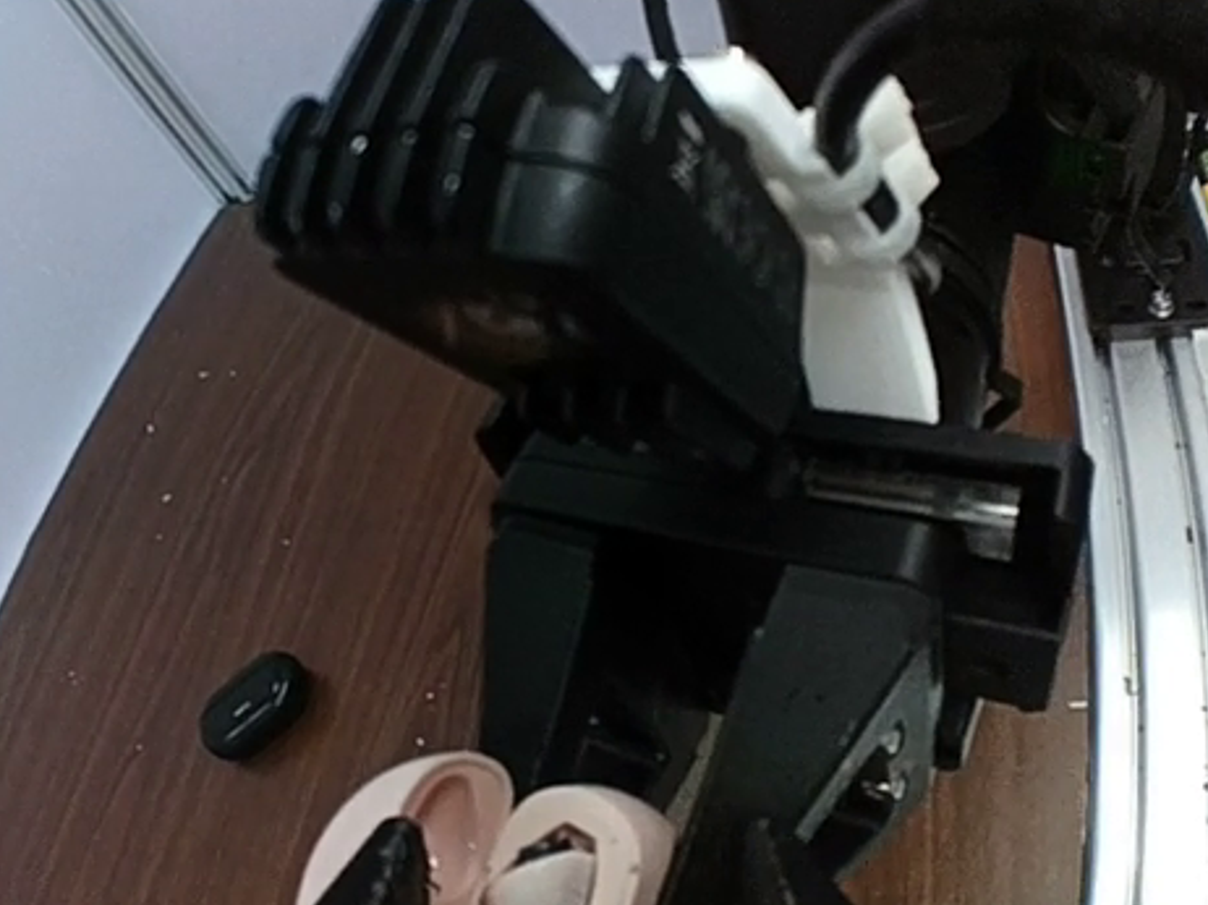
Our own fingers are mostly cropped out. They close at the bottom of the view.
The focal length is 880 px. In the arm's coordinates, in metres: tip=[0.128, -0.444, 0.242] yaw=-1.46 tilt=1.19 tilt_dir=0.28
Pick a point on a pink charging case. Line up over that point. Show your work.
Pink charging case: pixel (456, 796)
Going straight down, the gripper lands at: (596, 868)
Error right in the picture ≈ -0.017 m
Error up in the picture ≈ 0.010 m
Picture right, in the arm's axes = (cos(yaw), sin(yaw)) = (cos(-1.46), sin(-1.46)) = (0.111, -0.994)
Picture up, in the arm's axes = (-sin(yaw), cos(yaw)) = (0.994, 0.111)
Move = error right × picture right + error up × picture up = -0.017 × (0.111, -0.994) + 0.010 × (0.994, 0.111) = (0.008, 0.018) m
Goal = tip + move = (0.128, -0.444) + (0.008, 0.018) = (0.136, -0.426) m
Length of the move = √(0.008² + 0.018²) = 0.01970 m
Lined up already (within 0.02 m)? 0.01970 < 0.02, so yes
